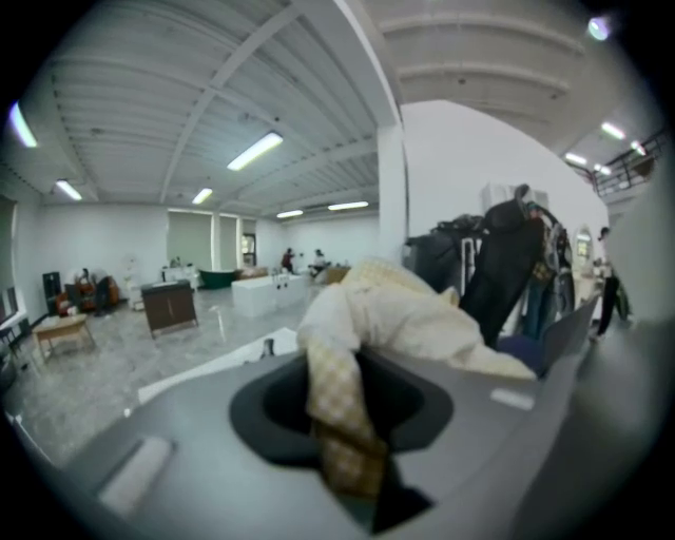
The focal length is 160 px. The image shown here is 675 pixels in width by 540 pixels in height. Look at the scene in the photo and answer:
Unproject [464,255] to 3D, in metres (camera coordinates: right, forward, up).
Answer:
(0.847, 0.904, 0.094)

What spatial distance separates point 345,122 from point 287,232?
190.28 inches

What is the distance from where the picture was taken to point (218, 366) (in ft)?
1.575

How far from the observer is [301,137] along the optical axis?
1.918 m

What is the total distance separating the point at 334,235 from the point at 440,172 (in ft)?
13.157

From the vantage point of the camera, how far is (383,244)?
157.9 centimetres

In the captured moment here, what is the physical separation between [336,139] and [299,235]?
14.221 feet

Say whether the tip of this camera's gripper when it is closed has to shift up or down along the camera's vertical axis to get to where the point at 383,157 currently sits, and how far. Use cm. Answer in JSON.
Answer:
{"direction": "up", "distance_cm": 128.4}

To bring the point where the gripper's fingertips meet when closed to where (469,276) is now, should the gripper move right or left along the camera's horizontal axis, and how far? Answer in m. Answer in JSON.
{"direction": "right", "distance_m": 0.886}

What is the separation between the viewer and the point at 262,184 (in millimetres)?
3153

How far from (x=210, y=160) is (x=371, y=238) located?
462.4 cm

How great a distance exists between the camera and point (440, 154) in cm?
189.6

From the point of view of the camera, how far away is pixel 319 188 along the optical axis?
3.991 m

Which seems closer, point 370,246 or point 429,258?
point 429,258

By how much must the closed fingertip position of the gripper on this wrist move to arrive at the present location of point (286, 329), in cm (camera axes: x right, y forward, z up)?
(-28.9, 69.4, -27.0)

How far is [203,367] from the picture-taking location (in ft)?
1.469

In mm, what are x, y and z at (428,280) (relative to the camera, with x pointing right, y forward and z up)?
(618, 1003, -71)

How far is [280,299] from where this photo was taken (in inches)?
121.01

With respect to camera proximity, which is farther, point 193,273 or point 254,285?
point 193,273

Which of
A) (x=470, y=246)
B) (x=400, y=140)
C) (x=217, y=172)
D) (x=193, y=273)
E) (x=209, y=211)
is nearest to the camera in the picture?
(x=470, y=246)

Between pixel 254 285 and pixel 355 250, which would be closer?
pixel 254 285

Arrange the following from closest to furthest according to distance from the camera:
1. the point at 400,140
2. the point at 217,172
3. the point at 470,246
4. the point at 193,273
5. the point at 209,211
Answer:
the point at 470,246
the point at 400,140
the point at 217,172
the point at 193,273
the point at 209,211

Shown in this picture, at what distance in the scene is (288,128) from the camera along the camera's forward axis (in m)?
1.677

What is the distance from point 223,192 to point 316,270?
3774 mm

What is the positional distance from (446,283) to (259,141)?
7.875 ft

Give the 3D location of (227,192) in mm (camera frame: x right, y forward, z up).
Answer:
(-2999, 3526, 2090)

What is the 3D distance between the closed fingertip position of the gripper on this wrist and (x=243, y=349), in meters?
0.730
